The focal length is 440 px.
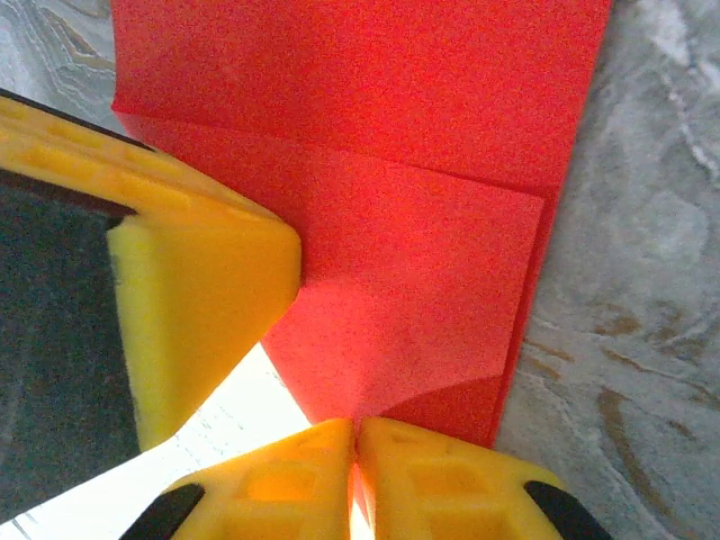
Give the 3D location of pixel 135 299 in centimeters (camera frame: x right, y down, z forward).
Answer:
(-2.8, 0.4, 5.4)

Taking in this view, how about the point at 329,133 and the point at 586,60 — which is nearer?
the point at 586,60

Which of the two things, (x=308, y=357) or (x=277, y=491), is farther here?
(x=308, y=357)

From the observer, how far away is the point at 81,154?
0.207 ft

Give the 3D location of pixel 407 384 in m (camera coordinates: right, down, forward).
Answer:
(0.009, 0.021, 0.081)

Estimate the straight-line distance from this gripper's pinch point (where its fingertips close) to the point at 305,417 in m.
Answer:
0.02

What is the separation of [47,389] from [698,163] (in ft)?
0.27

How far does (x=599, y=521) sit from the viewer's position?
7.1 cm

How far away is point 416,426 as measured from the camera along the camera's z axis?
0.08 m

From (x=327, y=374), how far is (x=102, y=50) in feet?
0.30

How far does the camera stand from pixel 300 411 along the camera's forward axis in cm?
10.1

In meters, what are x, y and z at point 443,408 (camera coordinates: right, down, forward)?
(0.015, 0.025, 0.079)

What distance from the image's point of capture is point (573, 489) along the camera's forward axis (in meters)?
0.07

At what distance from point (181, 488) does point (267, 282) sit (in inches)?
1.33

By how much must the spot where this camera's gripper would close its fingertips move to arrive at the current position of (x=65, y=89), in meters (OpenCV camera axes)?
(-0.078, -0.083, 0.020)

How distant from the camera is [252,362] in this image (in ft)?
0.35

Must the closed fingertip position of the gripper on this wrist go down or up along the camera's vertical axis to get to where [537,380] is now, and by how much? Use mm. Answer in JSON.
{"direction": "up", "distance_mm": 18}

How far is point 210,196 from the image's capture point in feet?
0.25

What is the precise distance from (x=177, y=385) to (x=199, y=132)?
0.05 m

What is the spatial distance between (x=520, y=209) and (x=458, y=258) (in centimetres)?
1.2

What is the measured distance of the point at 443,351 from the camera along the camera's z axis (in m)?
0.07

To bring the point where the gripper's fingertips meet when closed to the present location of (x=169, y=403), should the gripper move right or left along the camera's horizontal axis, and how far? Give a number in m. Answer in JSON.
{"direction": "left", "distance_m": 0.029}

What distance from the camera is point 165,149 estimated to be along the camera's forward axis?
0.10 metres

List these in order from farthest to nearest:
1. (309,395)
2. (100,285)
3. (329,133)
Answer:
(309,395)
(329,133)
(100,285)

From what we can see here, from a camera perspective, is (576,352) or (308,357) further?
(308,357)

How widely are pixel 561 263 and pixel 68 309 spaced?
2.53 inches

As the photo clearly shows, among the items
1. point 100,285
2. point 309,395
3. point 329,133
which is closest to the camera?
point 100,285
